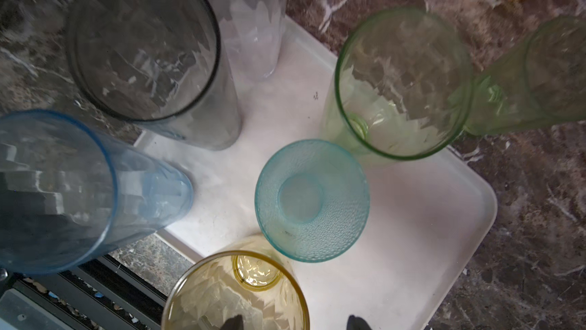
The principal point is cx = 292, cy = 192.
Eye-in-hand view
Report the 3D vector pointing from the gripper's fingertips to the teal tumbler. Axes: x forward, y left, z up. Units: m. (0.060, -0.013, 0.049)
